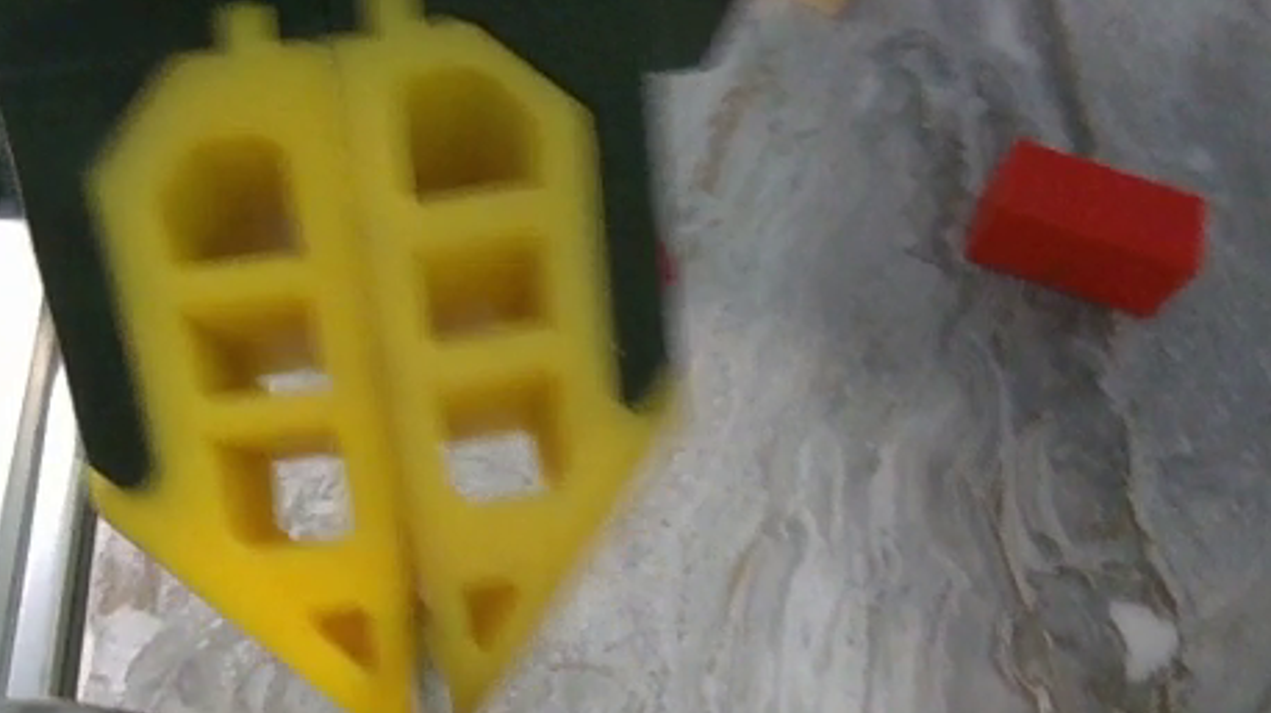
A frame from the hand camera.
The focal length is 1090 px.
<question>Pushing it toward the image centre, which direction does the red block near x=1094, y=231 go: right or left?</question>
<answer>left</answer>
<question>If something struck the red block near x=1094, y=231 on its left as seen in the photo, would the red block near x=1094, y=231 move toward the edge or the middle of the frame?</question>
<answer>the edge</answer>
